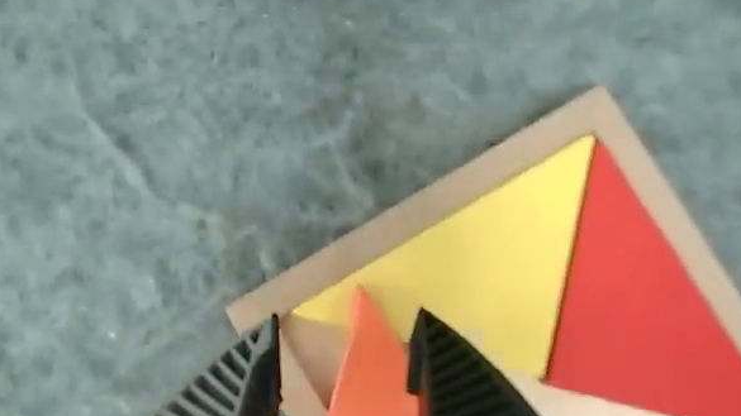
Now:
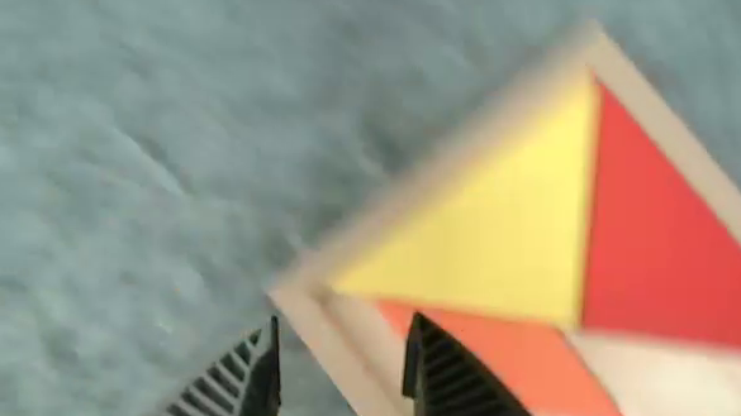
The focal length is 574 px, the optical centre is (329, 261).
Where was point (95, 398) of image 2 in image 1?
[24, 407]
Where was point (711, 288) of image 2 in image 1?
[677, 355]
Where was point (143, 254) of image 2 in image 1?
[99, 254]
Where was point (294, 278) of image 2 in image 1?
[261, 299]
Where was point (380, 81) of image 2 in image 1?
[373, 105]
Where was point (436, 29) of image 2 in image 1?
[435, 61]
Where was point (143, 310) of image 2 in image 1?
[91, 315]
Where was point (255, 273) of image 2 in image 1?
[219, 288]
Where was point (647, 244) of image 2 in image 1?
[620, 304]
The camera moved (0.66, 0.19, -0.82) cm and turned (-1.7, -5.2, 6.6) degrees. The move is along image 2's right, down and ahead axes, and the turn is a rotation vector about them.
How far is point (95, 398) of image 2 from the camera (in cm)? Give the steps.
Same point in image 1: (24, 407)
Lens distortion: small
Corrected for the turn = (24, 407) rotated by (1.7, 5.2, -6.6) degrees = (106, 413)
Shift in y = 413 - 398 = 15 px
Pixels from centre = 413 - 261 = 152 px
Depth = (focal length × move down - pixels from centre × move ahead) / shift = (574 × 0.19 - 152 × (-0.82)) / 15 = (109.06 - (-124.64)) / 15 = 233.7 / 15 = 15.6 cm
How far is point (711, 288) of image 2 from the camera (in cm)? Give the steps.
Same point in image 1: (677, 355)
Lens distortion: small
Corrected for the turn = (677, 355) rotated by (1.7, 5.2, -6.6) degrees = (759, 297)
Shift in x = 759 - 711 = 48 px
Pixels from centre = 759 - 329 = 430 px
Depth = (focal length × move right - pixels from centre × move ahead) / shift = (574 × 0.66 - 430 × (-0.82)) / 48 = (378.84 - (-352.6)) / 48 = 731.44 / 48 = 15.2 cm
